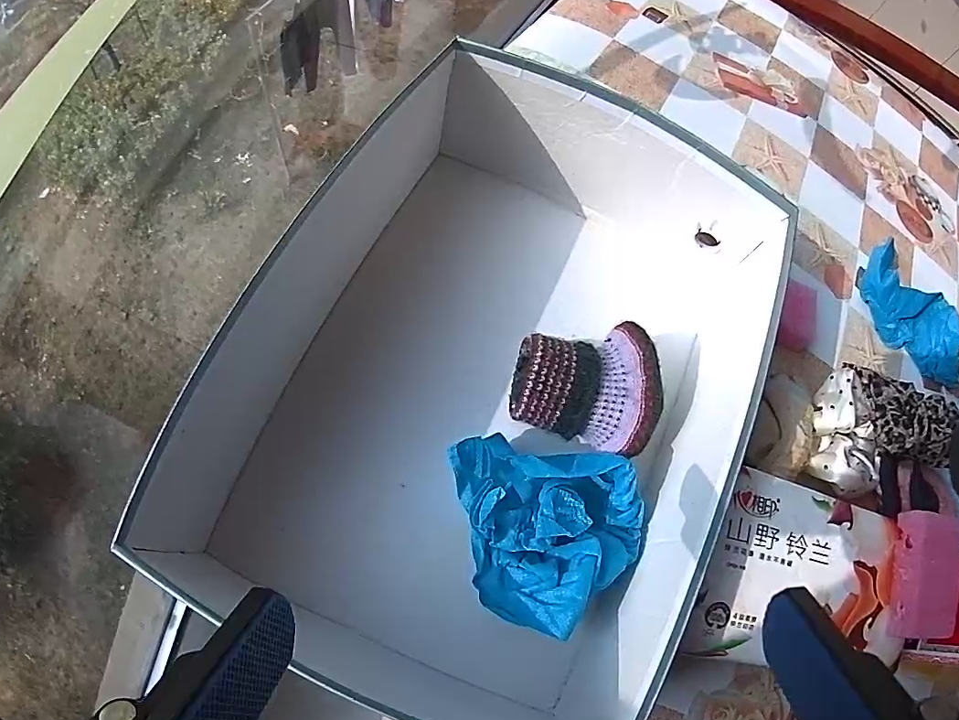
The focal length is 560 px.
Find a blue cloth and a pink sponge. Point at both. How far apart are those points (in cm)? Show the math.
Blue cloth: at (559, 525), depth ≈ 23.7 cm
Pink sponge: at (930, 542), depth ≈ 23.8 cm
Offset in the image plane ≈ 20.1 cm
Depth offset = 23.8 - 23.7 = 0.1 cm
Distance = √(offset in the image plane² + depth offset²) = √(20.1² + 0.1²) = 20.1 cm
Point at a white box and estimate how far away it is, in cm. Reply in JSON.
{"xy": [513, 198], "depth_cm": 32.6}
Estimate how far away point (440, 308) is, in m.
0.302
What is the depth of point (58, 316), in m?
0.820
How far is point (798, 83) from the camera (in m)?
0.425
